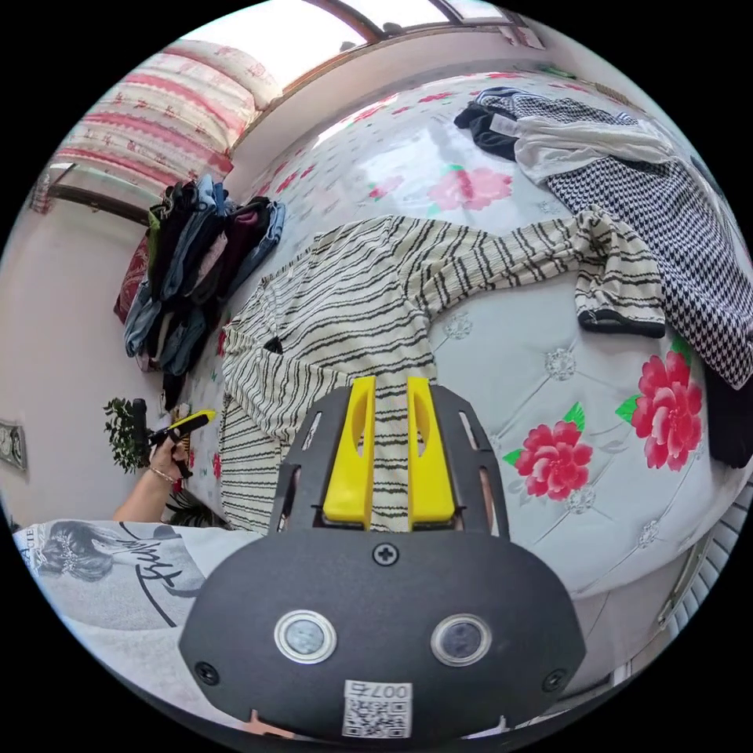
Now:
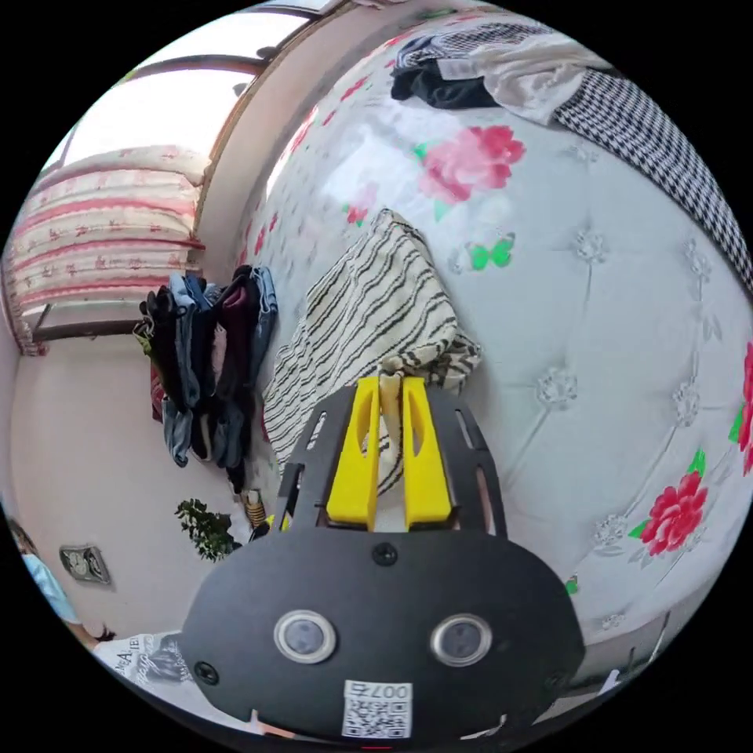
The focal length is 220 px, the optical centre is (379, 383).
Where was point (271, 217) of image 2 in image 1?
[307, 166]
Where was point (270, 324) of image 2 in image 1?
[267, 250]
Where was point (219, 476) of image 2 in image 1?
[153, 389]
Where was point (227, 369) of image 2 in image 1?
[211, 277]
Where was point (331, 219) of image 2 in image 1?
[357, 188]
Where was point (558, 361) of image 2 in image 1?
[465, 314]
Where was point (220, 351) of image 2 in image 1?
[213, 256]
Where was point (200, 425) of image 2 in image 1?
[162, 321]
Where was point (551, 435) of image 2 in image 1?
[447, 359]
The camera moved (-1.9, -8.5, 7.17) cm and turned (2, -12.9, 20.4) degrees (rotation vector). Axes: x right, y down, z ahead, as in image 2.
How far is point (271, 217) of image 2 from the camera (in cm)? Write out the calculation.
Same point in image 1: (307, 166)
Lens distortion: too large to triangulate
Depth ≈ 60.8 cm
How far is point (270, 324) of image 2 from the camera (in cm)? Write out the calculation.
Same point in image 1: (267, 250)
Lens distortion: too large to triangulate
Depth ≈ 48.8 cm
